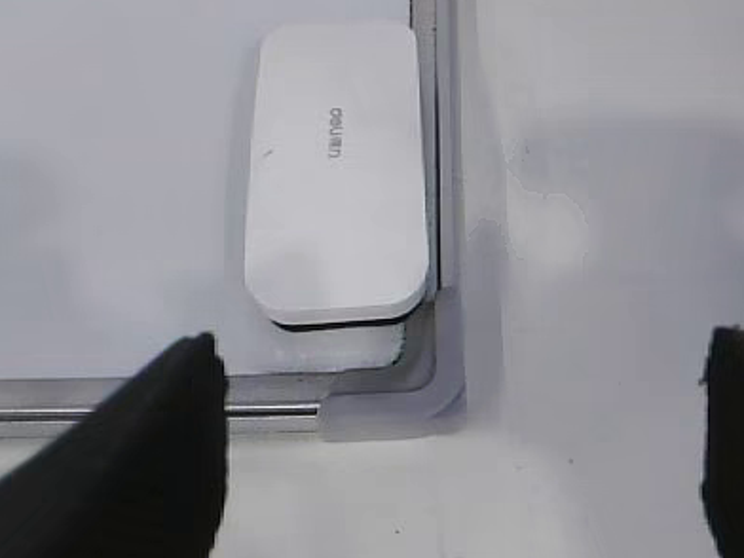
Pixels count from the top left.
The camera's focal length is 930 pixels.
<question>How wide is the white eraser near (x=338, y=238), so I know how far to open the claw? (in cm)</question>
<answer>6.1</answer>
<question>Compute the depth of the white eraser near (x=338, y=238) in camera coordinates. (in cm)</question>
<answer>31.3</answer>
